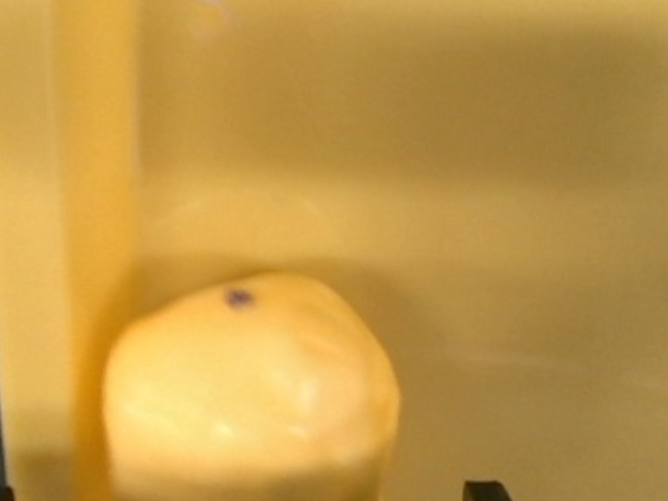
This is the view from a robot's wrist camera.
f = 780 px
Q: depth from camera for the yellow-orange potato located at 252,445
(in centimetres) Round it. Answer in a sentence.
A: The yellow-orange potato located at 252,445 sits 14 cm from the camera.
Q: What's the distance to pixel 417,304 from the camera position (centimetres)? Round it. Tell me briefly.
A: The depth at pixel 417,304 is 18 cm.
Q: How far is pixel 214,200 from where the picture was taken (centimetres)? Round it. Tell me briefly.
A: The range from the camera to pixel 214,200 is 17 cm.
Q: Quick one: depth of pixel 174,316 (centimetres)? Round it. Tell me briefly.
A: The depth of pixel 174,316 is 15 cm.
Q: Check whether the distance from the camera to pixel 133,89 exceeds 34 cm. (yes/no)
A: No
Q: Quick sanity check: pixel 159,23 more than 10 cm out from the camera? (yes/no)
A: Yes
